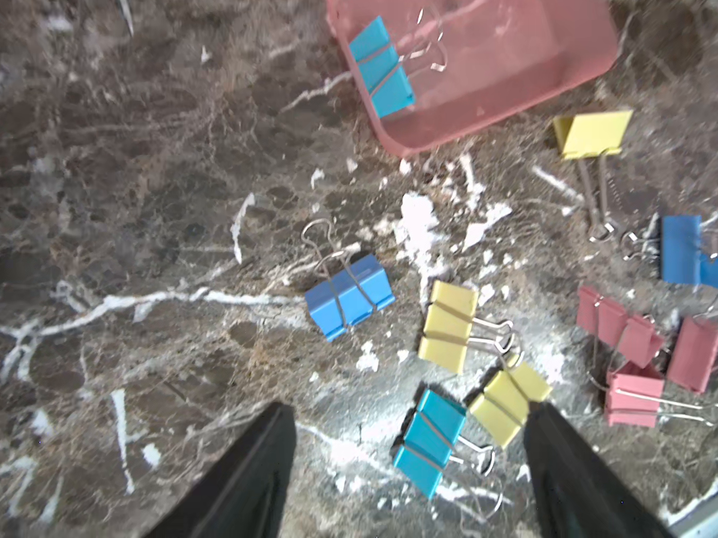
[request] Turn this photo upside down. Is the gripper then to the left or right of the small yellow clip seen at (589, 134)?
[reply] right
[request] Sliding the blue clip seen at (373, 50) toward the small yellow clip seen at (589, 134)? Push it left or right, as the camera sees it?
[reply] right
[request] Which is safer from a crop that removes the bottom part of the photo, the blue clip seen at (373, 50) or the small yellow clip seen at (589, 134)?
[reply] the blue clip
